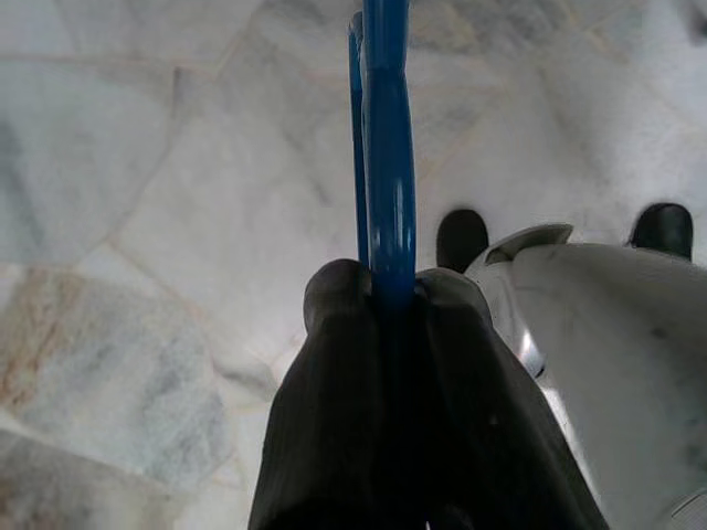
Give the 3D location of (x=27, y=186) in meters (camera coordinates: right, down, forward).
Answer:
(-0.501, -0.119, 0.676)

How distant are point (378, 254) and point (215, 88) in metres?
0.618

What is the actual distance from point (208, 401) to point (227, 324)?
137 mm

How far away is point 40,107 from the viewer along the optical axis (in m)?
0.653

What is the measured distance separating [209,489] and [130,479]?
0.457ft

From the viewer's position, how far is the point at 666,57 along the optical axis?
1.826 feet

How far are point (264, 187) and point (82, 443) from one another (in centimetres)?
54.5

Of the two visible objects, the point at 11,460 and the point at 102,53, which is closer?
the point at 102,53

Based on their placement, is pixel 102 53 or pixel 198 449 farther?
pixel 198 449

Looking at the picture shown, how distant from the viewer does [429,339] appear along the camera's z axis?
72mm

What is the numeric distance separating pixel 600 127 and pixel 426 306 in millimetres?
608

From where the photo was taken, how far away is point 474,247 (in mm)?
599

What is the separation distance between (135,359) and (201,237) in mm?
234

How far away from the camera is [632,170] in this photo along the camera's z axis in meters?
0.581

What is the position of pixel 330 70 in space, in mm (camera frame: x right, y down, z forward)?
(-38, -257, 595)

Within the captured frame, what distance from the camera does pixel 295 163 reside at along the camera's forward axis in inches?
24.47

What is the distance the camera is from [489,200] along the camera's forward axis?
60.3cm

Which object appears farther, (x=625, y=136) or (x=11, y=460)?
(x=11, y=460)

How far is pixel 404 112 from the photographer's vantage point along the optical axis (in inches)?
3.32

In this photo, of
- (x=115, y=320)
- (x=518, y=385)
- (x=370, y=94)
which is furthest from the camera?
(x=115, y=320)

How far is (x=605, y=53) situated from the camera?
0.562 meters

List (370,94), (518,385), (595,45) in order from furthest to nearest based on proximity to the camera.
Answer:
(595,45) → (370,94) → (518,385)

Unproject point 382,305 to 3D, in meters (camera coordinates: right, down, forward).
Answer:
(0.004, 0.007, 0.082)
